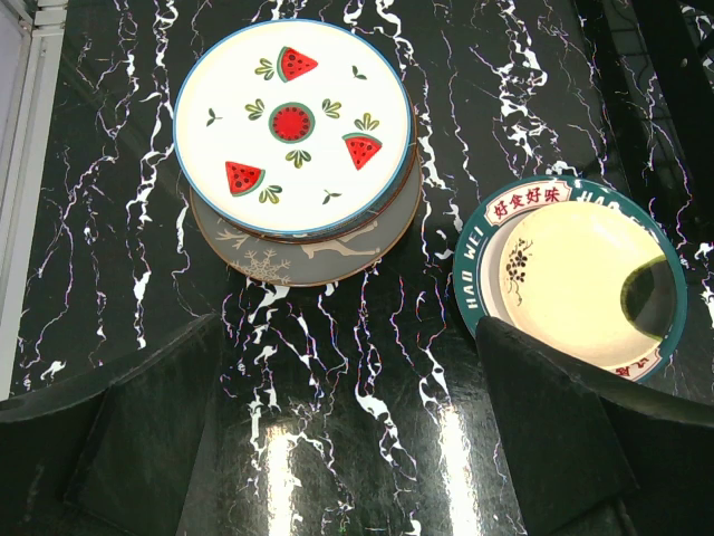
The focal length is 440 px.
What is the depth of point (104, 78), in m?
0.479
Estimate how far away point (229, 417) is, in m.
0.368
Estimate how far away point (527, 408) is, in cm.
10.9
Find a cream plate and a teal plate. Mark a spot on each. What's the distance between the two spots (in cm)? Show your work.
Cream plate: at (291, 125), depth ≈ 39.0 cm
Teal plate: at (486, 229), depth ≈ 39.8 cm
Offset across the image ≈ 20.0 cm
Depth offset = 39.8 - 39.0 = 0.8 cm
Straight-line distance = sqrt(offset across the image^2 + depth offset^2) = sqrt(20.0^2 + 0.8^2) = 20.0 cm
